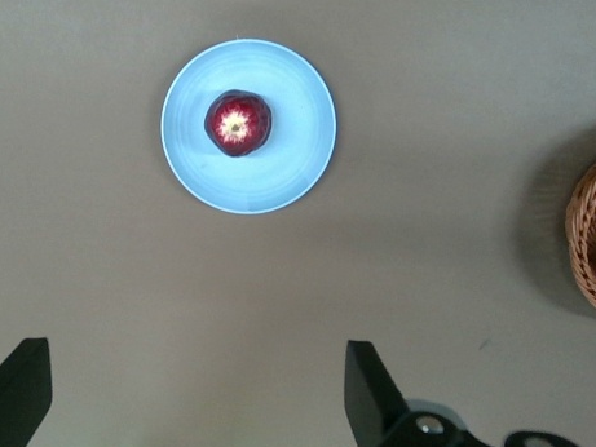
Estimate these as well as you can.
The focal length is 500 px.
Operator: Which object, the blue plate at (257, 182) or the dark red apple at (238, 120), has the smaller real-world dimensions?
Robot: The dark red apple.
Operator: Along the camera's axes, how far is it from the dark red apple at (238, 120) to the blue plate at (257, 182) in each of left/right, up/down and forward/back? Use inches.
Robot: Right: 1.0 inches, down: 2.5 inches, forward: 3.4 inches.
